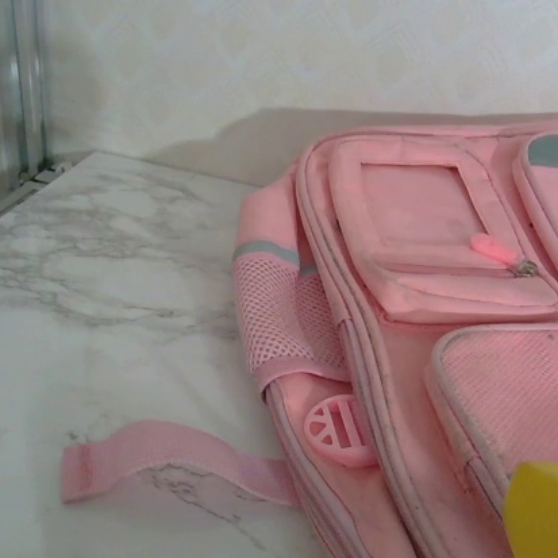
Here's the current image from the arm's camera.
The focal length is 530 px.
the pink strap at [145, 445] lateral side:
Left
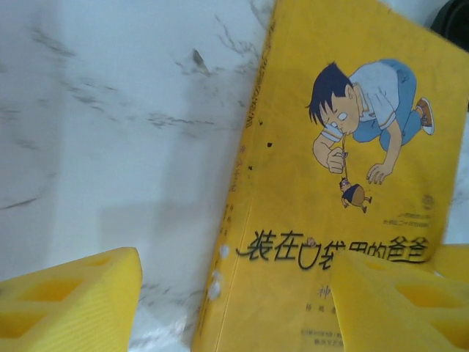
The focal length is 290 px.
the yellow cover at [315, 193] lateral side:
Right
